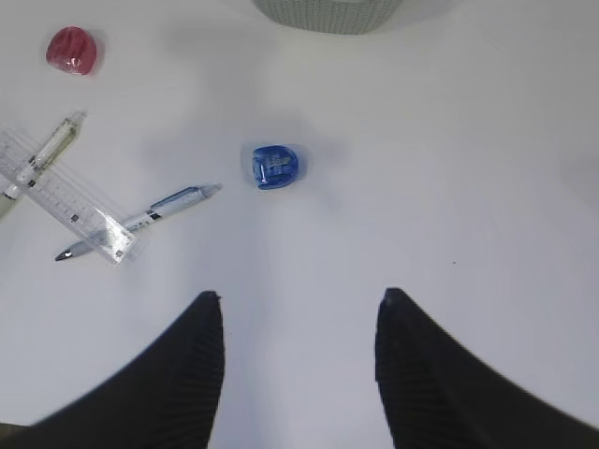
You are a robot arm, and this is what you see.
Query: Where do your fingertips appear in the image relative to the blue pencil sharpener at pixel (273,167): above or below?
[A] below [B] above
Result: [A] below
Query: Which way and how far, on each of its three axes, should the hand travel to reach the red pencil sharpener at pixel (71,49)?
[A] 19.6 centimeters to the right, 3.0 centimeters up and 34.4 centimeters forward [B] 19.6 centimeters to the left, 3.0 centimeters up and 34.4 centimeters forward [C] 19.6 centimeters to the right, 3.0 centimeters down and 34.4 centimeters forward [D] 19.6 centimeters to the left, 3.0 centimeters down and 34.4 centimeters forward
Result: [B] 19.6 centimeters to the left, 3.0 centimeters up and 34.4 centimeters forward
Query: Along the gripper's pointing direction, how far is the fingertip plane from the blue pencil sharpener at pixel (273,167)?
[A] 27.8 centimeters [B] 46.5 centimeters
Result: [A] 27.8 centimeters
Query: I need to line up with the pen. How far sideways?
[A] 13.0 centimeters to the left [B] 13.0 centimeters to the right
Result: [A] 13.0 centimeters to the left
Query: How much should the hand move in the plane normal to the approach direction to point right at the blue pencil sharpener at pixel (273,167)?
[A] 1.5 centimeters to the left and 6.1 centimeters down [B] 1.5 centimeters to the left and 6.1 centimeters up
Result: [A] 1.5 centimeters to the left and 6.1 centimeters down
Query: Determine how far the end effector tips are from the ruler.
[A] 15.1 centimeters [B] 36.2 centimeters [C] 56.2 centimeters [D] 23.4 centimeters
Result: [B] 36.2 centimeters
